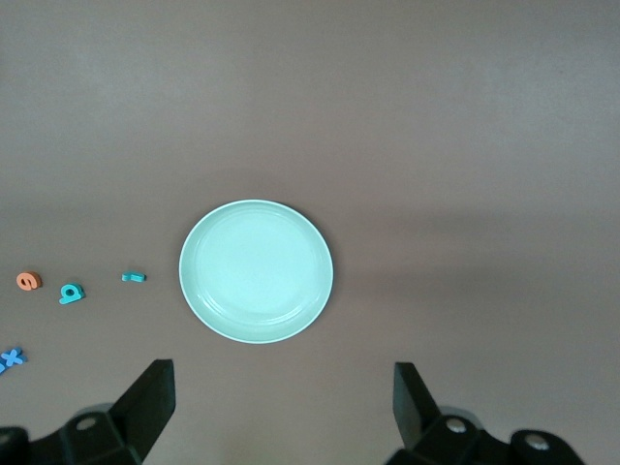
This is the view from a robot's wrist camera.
What's the z-distance of pixel column 402, row 336 from the camera in millimeters? Roughly 534 millimeters
At what distance from the camera does pixel column 138, row 346 appear in millimeters? Roughly 536 millimeters
Pixel column 50, row 127 from pixel column 193, row 243, distance in millimeters? Roughly 225 millimeters
Q: distance between pixel column 112, row 218 and pixel column 138, row 346 in millimeters? Roughly 189 millimeters
